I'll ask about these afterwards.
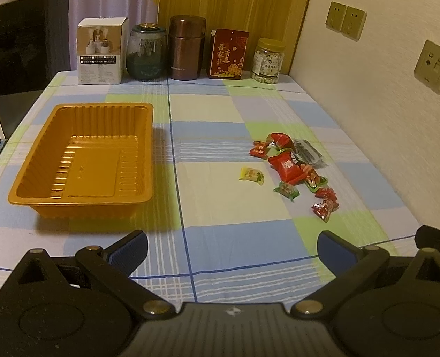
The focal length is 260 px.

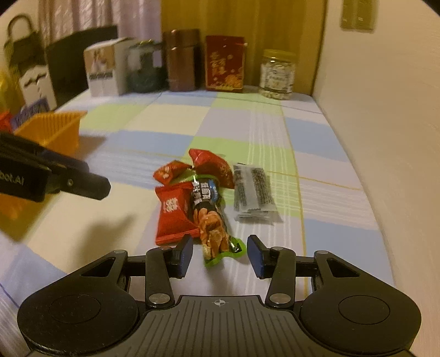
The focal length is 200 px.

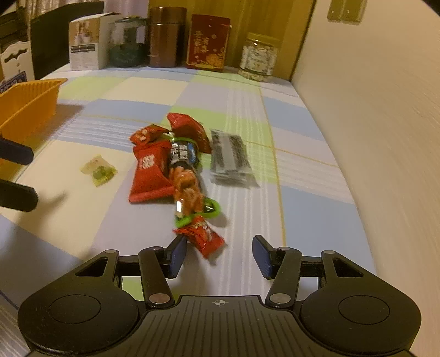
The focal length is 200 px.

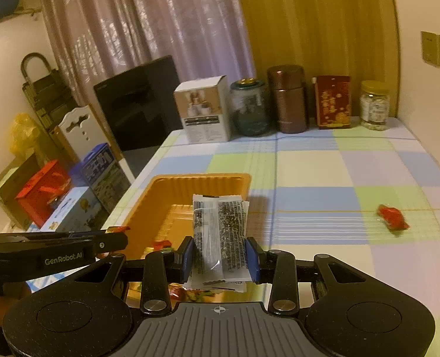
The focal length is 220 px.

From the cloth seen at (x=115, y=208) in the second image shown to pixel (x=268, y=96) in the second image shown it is 486 millimeters.
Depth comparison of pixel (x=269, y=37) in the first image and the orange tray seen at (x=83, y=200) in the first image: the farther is pixel (x=269, y=37) in the first image.
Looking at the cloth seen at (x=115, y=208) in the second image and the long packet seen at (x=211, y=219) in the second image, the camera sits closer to the long packet.
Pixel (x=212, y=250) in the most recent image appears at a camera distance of 133 millimeters.
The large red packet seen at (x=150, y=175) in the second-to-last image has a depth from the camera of 188 millimeters.
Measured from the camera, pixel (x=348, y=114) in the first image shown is 644 millimeters away.
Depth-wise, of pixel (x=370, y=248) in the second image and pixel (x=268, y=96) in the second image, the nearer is pixel (x=370, y=248) in the second image.
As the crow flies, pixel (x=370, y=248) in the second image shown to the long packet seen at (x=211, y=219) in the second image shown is 196 millimeters.
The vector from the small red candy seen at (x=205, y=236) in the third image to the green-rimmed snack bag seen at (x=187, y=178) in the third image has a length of 57 millimeters.
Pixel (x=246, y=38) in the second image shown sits 493 millimeters from the camera.
